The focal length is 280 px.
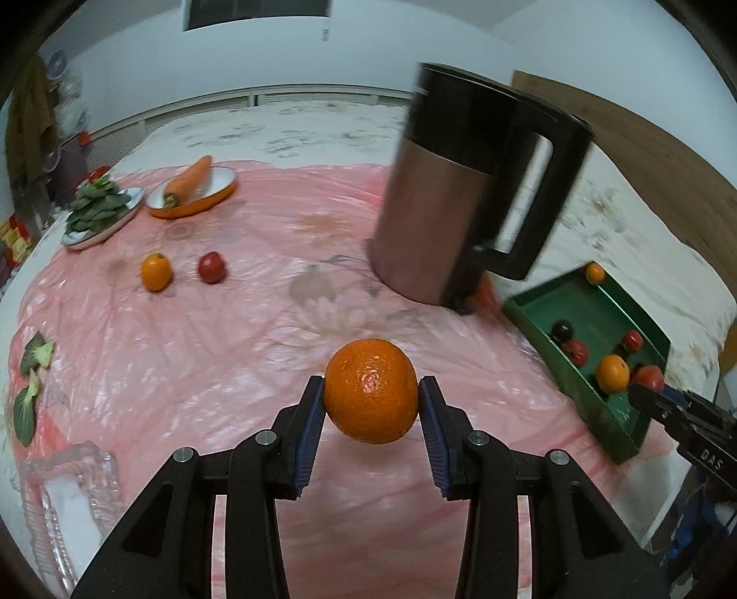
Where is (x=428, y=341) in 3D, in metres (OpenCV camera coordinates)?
(0.052, 0.027, 0.251)

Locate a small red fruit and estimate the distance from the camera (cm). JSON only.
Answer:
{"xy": [211, 266], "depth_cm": 25.8}

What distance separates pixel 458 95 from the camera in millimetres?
161

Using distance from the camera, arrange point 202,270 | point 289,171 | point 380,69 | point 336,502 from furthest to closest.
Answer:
1. point 380,69
2. point 289,171
3. point 202,270
4. point 336,502

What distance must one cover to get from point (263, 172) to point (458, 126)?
394 millimetres

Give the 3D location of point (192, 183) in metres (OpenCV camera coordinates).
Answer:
(-0.290, -0.209, 0.362)

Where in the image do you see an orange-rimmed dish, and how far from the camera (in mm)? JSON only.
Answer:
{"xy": [193, 194], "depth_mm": 362}

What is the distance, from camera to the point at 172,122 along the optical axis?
0.840 meters

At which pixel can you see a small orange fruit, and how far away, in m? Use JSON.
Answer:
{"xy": [156, 272], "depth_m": 0.239}

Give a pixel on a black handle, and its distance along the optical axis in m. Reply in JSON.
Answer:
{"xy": [554, 192], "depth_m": 0.153}

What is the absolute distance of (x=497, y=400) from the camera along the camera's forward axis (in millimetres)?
210

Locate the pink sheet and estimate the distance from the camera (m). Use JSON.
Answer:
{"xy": [257, 332], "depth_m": 0.231}

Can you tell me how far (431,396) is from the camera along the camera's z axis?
10.2 cm

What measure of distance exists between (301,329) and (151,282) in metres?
0.183

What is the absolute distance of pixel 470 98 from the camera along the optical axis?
0.159 m

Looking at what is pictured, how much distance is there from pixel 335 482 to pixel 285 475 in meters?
0.106

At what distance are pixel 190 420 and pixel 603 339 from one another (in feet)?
1.560

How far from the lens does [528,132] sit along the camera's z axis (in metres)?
0.158

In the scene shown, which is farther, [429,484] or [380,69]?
[380,69]

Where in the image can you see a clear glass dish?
(68, 498)

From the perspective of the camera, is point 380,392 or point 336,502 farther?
point 336,502

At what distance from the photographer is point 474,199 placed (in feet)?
0.714

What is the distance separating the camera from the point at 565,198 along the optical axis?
0.156 meters
